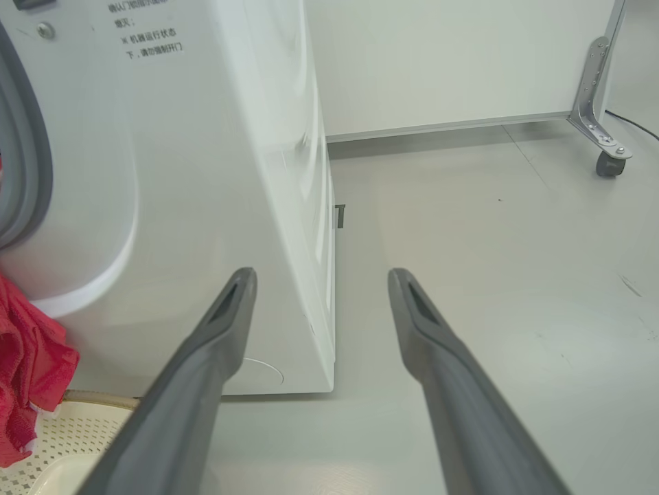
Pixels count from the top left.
1. What's the depth to the washing machine @ (200, 172)? (Unit: centimetres)
19.8 cm
2. So how far is point (583, 192) from point (631, 82)? (Unit: centimetres)
62.8 cm
3. Looking at this photo, what's the depth of the grey gasket @ (27, 138)? (Unit: centimetres)
19.6 cm
